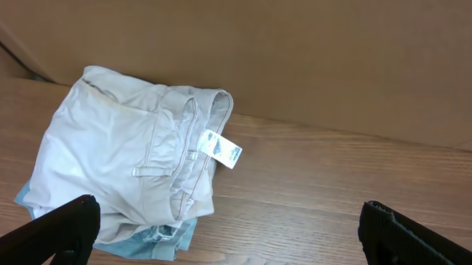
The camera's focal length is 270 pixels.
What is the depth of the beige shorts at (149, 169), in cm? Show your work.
Actual span ≈ 26.0 cm
Edge pixels: (39, 148), (212, 181)
Apparent span = √((212 - 39)² + (181 - 148)²) = 176 px
Depth = focal length × actual span / apparent span = 270 × 26.0 / 176 = 39.9 cm
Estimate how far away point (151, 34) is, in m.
0.363
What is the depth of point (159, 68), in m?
0.440
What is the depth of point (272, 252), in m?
0.443
